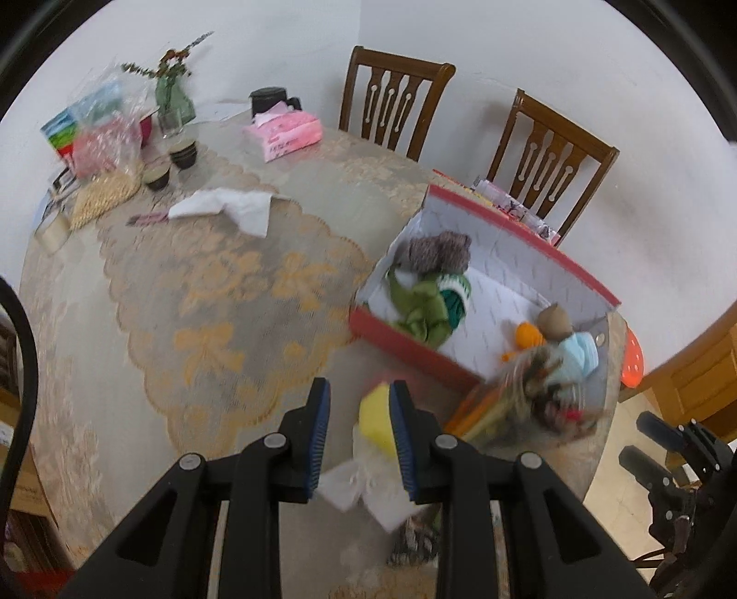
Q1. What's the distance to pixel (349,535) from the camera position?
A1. roughly 18.1 cm

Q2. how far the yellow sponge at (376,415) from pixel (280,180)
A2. roughly 40.4 cm

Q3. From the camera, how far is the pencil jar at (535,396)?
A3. roughly 11.4 cm

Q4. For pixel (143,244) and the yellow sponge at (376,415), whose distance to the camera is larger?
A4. pixel (143,244)

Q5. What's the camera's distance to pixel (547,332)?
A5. roughly 27.3 cm

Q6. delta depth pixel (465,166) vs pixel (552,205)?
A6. roughly 27.9 cm

